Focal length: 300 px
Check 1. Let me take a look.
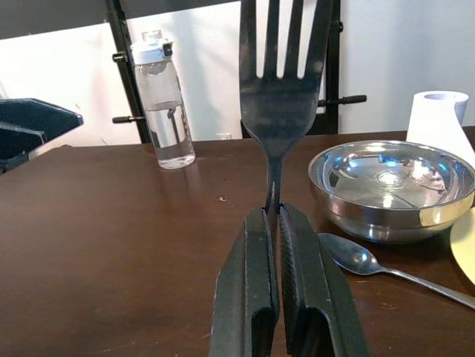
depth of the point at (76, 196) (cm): 51.9
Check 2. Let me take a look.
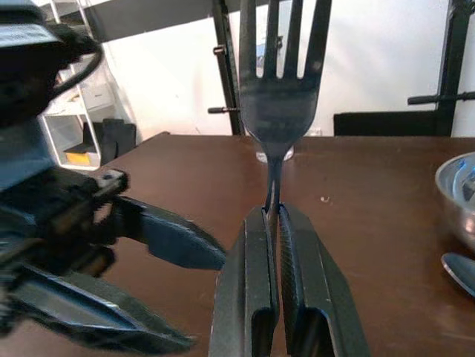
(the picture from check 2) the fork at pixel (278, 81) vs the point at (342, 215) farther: point at (342, 215)
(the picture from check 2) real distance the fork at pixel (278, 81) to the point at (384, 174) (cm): 39.7
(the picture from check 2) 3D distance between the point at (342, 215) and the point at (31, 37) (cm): 34.9
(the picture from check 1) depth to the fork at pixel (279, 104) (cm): 11.3
